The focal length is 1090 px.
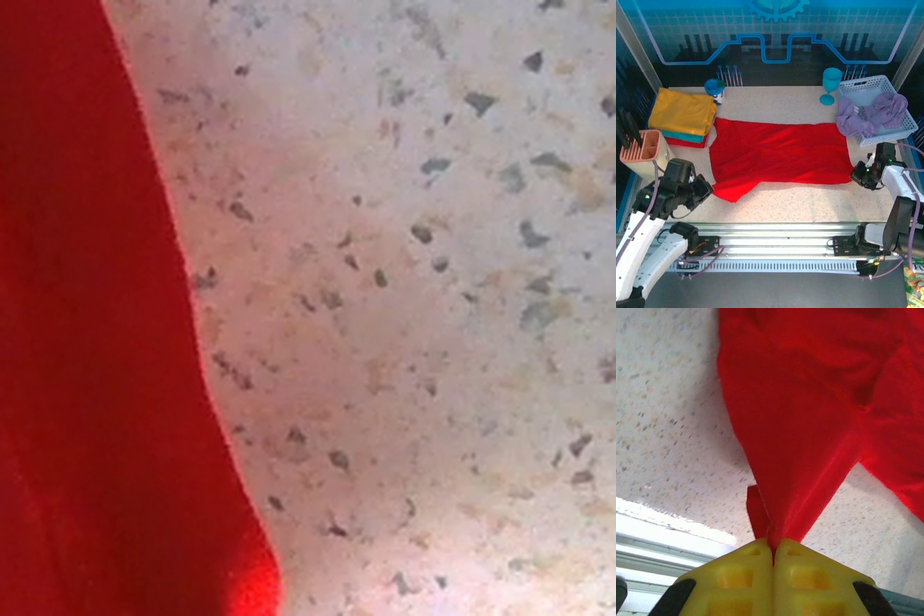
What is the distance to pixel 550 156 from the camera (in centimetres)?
10.6

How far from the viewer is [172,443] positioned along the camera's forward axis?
112mm

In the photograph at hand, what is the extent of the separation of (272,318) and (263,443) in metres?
0.01

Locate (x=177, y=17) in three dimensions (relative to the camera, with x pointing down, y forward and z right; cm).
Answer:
(-3.0, 11.4, -1.4)

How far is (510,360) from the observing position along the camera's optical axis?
11.1 cm

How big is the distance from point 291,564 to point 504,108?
0.178ft

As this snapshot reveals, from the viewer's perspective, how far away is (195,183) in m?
0.12

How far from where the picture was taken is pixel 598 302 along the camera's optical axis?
10.7 cm

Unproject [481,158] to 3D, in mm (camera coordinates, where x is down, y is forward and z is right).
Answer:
(-14, 108, 16)

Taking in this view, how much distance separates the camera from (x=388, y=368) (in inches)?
4.52

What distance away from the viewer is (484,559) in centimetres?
11.6

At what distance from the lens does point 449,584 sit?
0.385 ft

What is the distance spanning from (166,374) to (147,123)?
0.03 meters

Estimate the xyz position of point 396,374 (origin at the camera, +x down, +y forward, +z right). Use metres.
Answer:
(0.007, 0.115, 0.009)

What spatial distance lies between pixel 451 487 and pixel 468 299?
0.066ft

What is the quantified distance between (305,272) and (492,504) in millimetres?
31

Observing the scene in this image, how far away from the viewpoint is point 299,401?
119mm

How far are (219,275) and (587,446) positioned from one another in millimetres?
42
